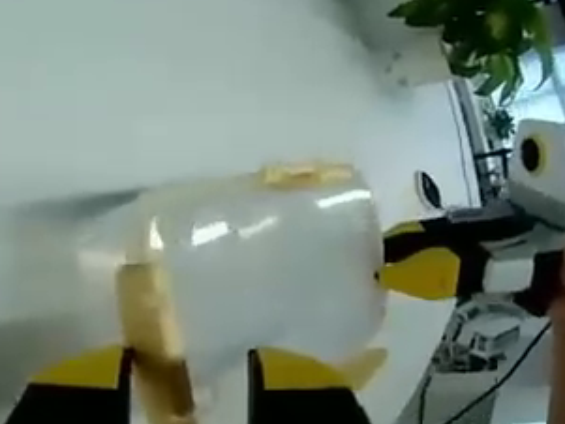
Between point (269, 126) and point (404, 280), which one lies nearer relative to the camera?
point (404, 280)

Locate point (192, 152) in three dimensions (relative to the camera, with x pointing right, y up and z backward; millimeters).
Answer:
(-52, 34, -222)

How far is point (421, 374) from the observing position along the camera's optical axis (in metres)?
0.55

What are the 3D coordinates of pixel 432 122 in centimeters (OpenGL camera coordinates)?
(34.5, 18.6, -83.1)

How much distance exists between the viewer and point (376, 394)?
39.8 centimetres

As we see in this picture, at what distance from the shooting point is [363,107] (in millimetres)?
466

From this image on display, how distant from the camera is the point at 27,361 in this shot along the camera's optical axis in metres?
0.13

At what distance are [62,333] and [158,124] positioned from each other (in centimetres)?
12.0

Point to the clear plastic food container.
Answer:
[254,259]

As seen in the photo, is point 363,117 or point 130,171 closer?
point 130,171

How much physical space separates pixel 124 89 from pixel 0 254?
108 millimetres

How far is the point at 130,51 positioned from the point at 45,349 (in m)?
0.16

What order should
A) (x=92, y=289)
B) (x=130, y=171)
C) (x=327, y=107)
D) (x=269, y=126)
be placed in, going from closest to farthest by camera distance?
(x=92, y=289) < (x=130, y=171) < (x=269, y=126) < (x=327, y=107)

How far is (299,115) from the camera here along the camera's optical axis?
333 mm

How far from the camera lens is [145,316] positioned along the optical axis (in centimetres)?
11.0

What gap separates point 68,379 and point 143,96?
158mm

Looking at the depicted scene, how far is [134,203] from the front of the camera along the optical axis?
0.18 m

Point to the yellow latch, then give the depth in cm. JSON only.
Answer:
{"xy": [156, 348], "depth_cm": 11.0}

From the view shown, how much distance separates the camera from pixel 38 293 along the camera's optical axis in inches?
5.38
